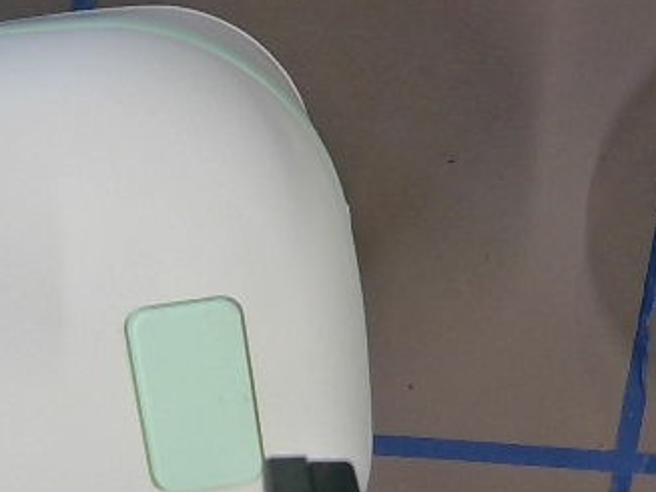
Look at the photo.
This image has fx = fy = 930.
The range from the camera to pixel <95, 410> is 201 mm.
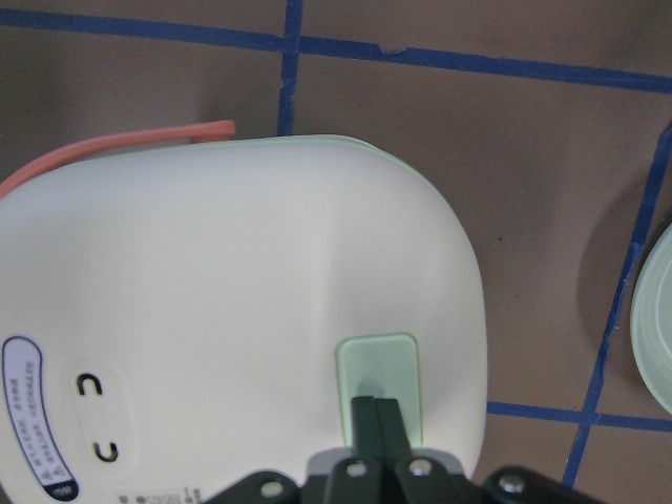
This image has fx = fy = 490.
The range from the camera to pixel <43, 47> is 308 mm.
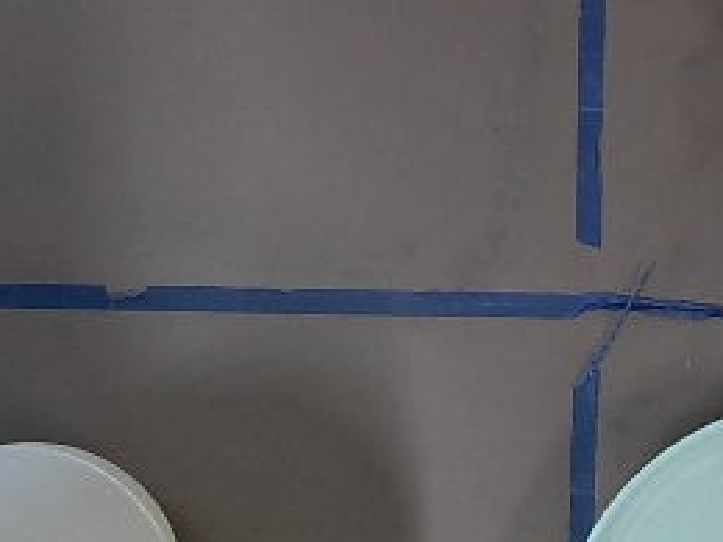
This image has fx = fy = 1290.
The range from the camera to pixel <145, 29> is 511 mm.
